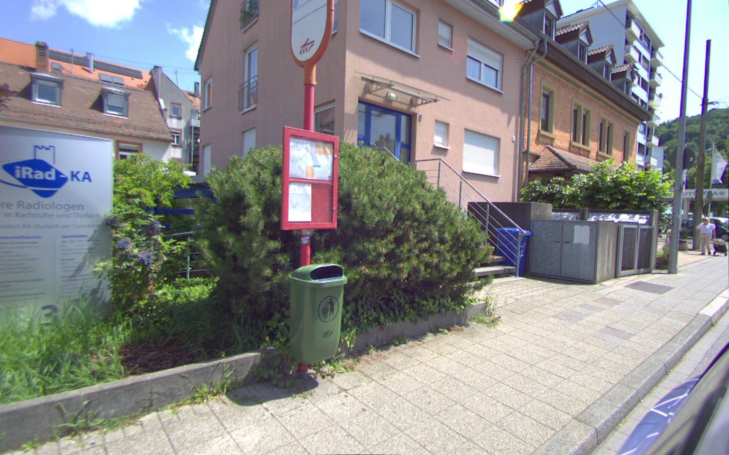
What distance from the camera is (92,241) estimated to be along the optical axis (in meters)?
6.32

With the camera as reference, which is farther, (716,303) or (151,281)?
(716,303)

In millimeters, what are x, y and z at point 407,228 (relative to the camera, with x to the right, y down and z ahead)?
(480, 49, 3805)

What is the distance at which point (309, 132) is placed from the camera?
115 inches

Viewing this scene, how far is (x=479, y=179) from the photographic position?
12225mm

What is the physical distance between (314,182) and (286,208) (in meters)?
0.33

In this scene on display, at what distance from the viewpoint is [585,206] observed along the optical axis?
37.0 feet

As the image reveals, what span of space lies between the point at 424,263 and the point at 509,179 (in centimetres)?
1066

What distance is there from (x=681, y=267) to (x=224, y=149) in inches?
621

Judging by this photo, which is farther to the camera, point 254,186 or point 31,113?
point 31,113

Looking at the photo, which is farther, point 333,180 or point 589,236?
point 589,236

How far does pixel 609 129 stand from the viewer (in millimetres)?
20082

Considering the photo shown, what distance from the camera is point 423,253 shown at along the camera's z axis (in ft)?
12.6

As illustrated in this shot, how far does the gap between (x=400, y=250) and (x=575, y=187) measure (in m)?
11.3

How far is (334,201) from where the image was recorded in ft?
10.7

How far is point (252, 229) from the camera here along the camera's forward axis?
298cm

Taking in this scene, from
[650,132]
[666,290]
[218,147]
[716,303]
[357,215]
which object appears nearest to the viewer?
[357,215]

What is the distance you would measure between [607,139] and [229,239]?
72.0 ft

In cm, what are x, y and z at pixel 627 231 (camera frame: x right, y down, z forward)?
(743, 22, 1047)

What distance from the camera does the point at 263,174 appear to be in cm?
321

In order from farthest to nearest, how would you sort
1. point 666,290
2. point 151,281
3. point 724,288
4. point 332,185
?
point 724,288, point 666,290, point 151,281, point 332,185

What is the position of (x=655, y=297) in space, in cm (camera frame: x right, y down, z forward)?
(521, 126, 663)

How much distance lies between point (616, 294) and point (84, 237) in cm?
915
